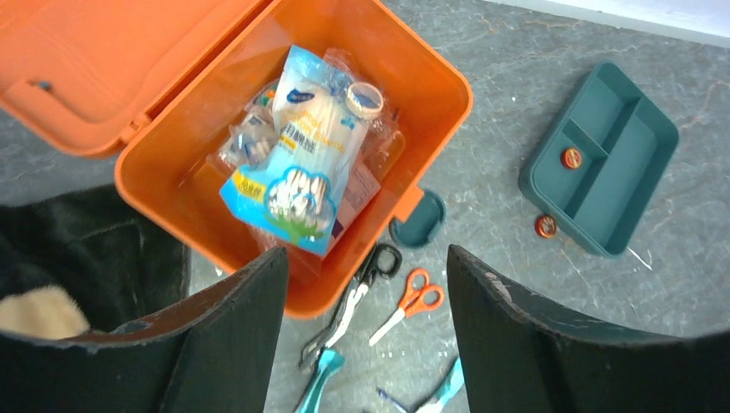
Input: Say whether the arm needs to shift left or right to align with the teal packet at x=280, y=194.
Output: That's left.
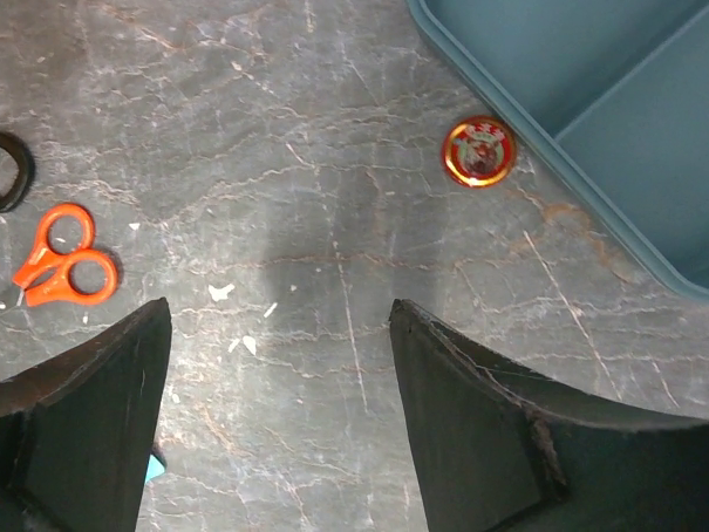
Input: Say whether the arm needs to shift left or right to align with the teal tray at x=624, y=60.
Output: That's right.
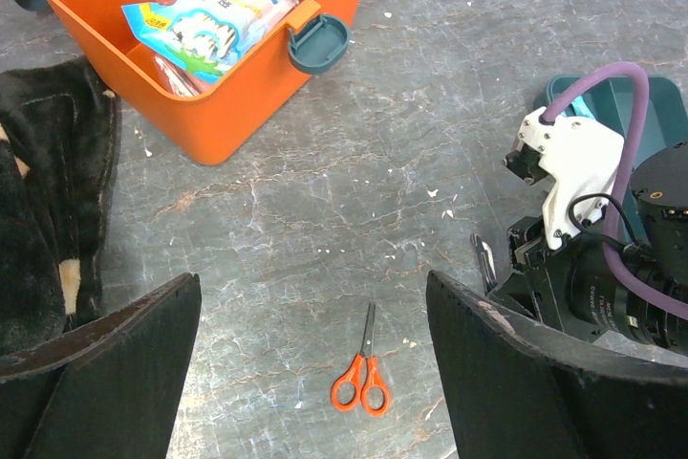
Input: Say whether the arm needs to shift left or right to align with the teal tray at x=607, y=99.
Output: That's right.
